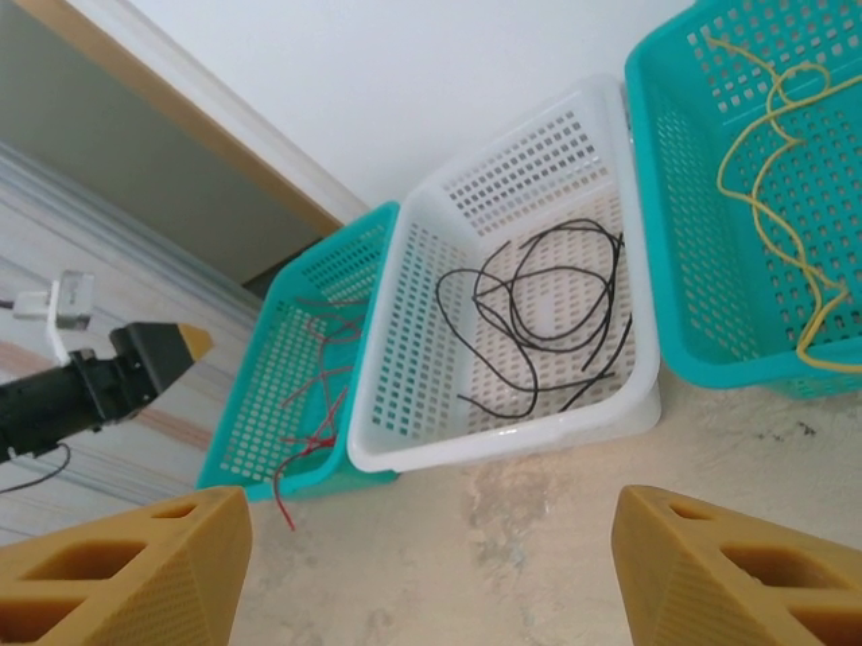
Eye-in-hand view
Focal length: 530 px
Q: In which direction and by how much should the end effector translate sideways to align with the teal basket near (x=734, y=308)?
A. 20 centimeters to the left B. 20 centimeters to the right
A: B
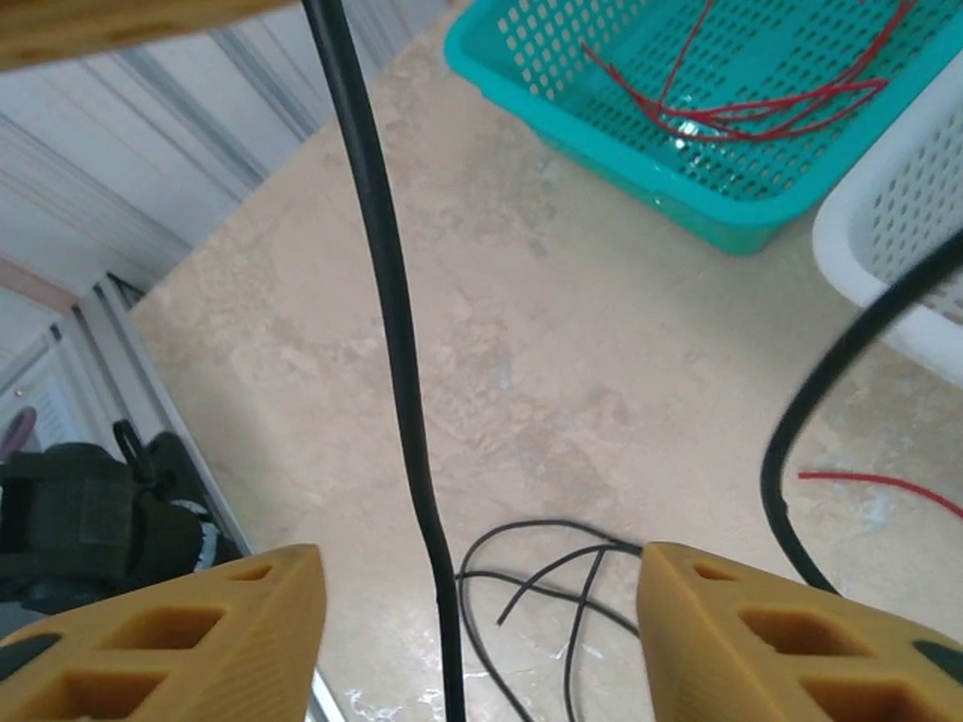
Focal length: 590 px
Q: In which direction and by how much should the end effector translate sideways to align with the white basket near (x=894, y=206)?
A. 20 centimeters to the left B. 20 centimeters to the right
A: B
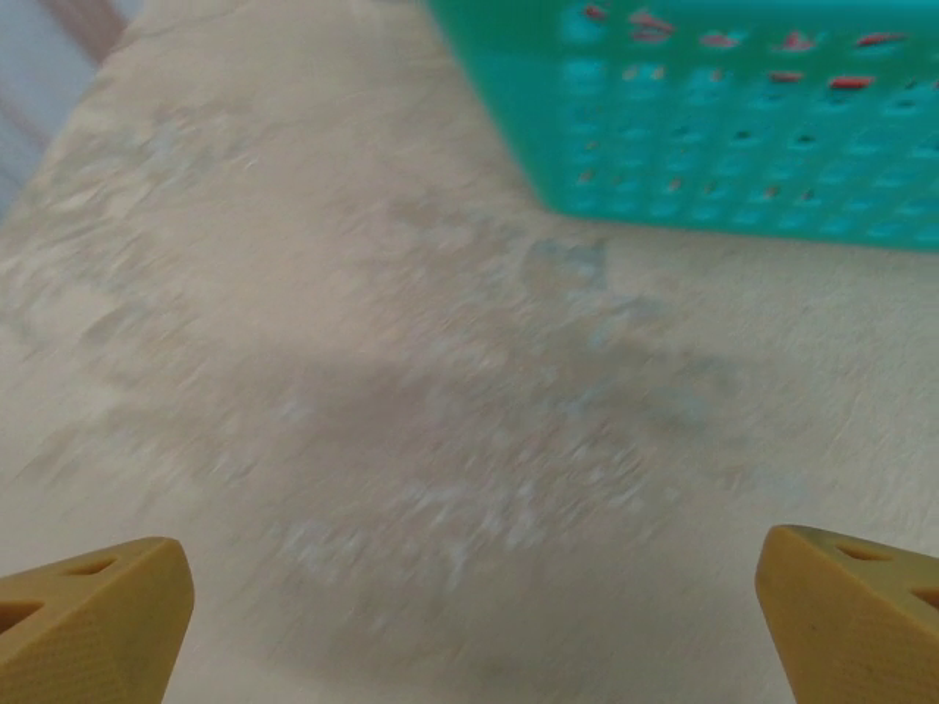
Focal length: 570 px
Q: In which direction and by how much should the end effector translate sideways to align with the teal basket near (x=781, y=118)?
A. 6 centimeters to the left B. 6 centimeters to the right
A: B
